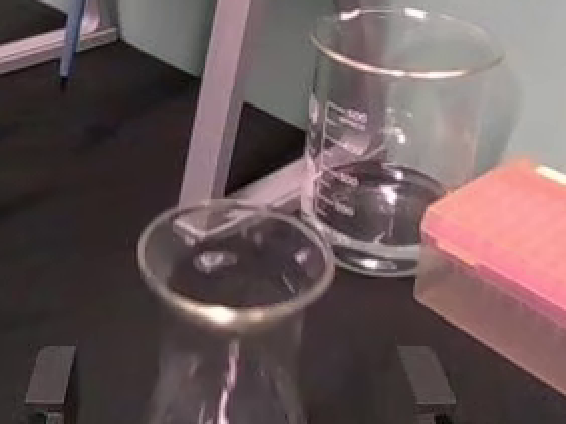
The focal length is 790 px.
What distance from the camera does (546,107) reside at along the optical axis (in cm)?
42.7

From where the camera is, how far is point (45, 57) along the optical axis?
2.037 feet

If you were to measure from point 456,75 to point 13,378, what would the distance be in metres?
0.235

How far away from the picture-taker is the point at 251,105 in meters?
0.579

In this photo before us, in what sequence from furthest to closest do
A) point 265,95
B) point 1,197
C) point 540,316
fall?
1. point 265,95
2. point 1,197
3. point 540,316

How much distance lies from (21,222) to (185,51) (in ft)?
0.781

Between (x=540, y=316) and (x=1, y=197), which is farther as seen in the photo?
(x=1, y=197)

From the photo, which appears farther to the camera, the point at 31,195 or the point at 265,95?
the point at 265,95

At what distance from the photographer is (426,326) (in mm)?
395

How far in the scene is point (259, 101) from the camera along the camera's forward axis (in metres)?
0.576

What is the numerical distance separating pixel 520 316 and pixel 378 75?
123mm

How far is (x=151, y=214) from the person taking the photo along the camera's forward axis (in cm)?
45.5

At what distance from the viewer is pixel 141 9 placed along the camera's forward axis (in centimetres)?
63.8

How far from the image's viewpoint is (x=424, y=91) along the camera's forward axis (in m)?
0.365

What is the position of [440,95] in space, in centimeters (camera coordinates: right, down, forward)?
(7.1, -5.4, 36.7)

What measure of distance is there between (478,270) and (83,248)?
7.90 inches

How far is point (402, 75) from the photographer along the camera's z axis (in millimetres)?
354

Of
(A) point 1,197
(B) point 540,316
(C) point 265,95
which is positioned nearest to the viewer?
(B) point 540,316

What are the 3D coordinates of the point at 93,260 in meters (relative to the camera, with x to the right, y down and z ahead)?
(-0.100, 0.025, 0.414)

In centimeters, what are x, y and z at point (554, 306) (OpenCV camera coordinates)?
(11.3, 3.8, 35.0)

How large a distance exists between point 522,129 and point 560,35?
0.189ft

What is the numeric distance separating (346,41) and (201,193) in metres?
0.114
